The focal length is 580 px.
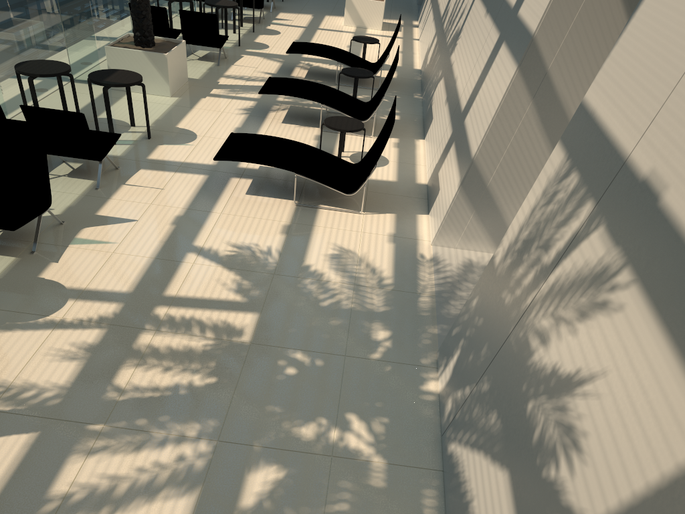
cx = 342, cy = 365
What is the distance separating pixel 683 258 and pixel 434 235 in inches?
175

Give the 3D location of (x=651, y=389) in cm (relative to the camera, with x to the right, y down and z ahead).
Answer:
(120, 9, 227)

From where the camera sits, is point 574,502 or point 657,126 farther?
point 657,126

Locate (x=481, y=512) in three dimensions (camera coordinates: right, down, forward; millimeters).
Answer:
(803, 849, 3375)

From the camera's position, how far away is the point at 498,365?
3767 mm

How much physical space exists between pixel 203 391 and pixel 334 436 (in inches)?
43.0

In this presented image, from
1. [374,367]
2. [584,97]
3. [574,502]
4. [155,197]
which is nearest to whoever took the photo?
[574,502]

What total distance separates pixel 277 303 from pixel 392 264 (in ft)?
4.78

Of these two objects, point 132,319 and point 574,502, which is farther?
point 132,319

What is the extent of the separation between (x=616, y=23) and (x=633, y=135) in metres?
2.96

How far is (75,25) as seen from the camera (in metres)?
9.23

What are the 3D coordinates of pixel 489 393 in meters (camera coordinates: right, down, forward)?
(0.95, 0.18, 3.78)

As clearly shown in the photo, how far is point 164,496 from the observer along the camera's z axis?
12.4ft

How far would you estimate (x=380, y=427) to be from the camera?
443 centimetres

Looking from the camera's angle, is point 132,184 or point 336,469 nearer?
point 336,469

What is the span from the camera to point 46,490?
3.72 meters

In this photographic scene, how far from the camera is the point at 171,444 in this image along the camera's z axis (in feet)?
13.4

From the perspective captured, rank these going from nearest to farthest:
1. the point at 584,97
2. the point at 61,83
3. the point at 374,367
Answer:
the point at 584,97 → the point at 374,367 → the point at 61,83

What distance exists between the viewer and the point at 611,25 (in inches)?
202

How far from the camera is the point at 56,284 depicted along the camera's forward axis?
5384 mm

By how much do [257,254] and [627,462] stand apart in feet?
15.2

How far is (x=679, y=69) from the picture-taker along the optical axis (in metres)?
2.75

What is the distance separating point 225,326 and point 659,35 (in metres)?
3.70
